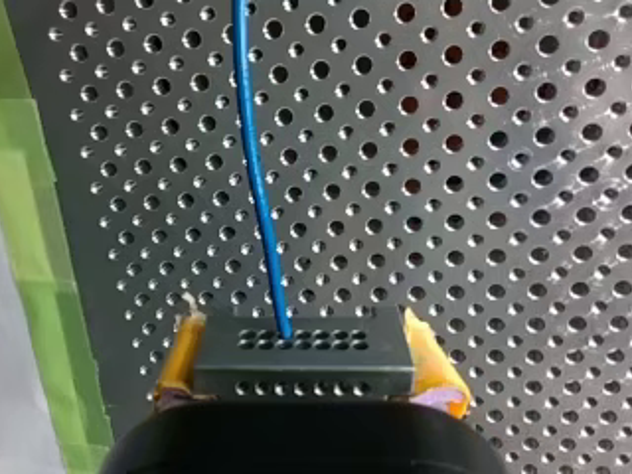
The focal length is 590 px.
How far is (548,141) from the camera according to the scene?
0.929 feet

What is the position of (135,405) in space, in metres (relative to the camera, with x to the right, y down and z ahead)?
(-0.118, 0.111, 0.383)

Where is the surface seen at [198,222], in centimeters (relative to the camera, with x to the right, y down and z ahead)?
(-6.4, -0.8, 32.4)

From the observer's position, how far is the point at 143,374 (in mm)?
372

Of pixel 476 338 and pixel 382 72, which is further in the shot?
pixel 476 338

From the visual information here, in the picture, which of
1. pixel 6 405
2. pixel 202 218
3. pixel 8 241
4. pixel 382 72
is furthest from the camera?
pixel 6 405

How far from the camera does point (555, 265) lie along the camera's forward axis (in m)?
0.304

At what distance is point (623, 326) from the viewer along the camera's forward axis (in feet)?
1.030

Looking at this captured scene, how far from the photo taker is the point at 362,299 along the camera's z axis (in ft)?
1.076

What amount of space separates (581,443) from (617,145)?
173 mm

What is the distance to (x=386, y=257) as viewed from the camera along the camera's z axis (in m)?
0.316

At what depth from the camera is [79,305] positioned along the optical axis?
358 mm

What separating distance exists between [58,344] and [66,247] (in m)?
0.071

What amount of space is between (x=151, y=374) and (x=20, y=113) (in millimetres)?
171

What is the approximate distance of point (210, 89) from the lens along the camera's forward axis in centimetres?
29.4

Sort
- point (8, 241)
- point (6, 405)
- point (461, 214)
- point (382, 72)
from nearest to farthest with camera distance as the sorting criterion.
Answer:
point (382, 72), point (461, 214), point (8, 241), point (6, 405)

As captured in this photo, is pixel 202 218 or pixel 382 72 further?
pixel 202 218

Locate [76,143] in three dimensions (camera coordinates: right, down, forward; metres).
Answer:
(-0.128, -0.050, 0.316)

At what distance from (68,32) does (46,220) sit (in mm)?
106

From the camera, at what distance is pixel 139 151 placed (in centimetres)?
31.2

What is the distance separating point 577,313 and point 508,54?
13.7 centimetres

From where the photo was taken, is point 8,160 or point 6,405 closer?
point 8,160

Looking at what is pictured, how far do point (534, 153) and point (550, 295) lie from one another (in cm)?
7.7
